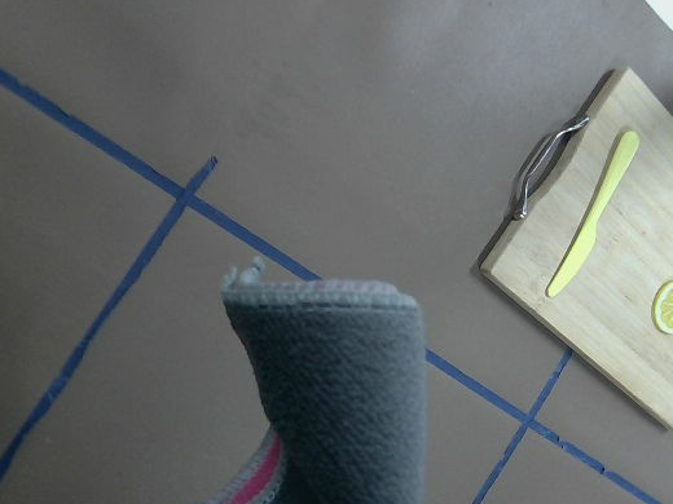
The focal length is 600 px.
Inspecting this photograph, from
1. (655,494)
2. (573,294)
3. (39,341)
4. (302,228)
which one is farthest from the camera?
(655,494)

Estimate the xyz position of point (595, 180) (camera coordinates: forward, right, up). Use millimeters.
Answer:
(564, 243, 67)

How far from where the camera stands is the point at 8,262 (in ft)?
1.40

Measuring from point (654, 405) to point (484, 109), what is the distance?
371 mm

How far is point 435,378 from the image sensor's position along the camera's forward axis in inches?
21.92

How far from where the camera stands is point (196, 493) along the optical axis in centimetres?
49.6

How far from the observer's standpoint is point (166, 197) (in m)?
0.46

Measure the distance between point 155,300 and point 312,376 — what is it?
0.37 meters

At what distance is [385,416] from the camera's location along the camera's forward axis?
0.12 meters

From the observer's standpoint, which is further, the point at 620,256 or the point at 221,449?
the point at 620,256

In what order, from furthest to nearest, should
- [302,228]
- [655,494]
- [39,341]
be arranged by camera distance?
[655,494] > [302,228] > [39,341]

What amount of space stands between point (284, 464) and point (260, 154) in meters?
0.37

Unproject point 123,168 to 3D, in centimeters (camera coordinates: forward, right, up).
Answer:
(44.4, -15.6, 6.1)

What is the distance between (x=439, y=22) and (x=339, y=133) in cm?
12.9

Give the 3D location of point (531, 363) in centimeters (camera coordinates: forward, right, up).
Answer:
(59.2, 19.3, -11.1)

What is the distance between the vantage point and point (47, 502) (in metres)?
0.46

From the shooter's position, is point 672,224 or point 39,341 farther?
point 672,224

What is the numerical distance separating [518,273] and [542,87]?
0.17 metres

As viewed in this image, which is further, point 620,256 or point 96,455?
point 620,256

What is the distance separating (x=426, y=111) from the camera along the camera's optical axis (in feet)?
1.70

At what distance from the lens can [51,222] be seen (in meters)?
0.43

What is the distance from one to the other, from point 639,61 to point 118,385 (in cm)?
55.5

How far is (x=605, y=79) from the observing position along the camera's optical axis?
571 millimetres
